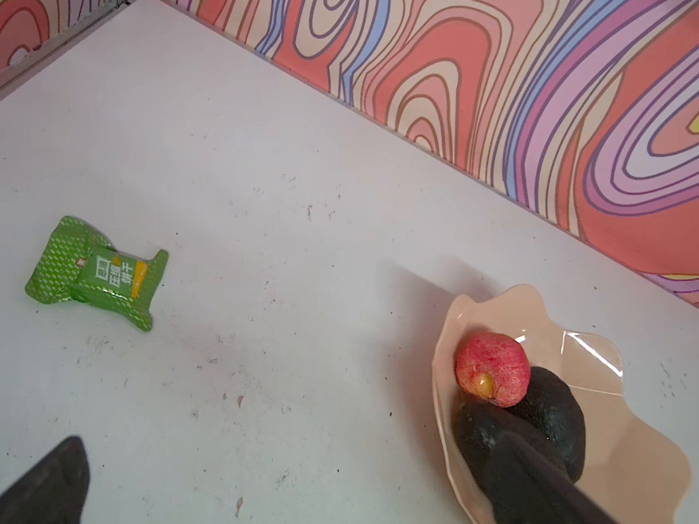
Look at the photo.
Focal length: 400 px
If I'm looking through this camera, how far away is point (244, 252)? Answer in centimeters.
around 37.3cm
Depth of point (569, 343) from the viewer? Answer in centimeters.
around 45.1cm
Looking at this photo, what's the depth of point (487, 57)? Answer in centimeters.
around 54.7cm
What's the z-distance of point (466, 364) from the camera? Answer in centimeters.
around 39.1cm
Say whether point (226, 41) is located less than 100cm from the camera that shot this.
yes
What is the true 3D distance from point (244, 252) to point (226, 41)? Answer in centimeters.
around 31.9cm
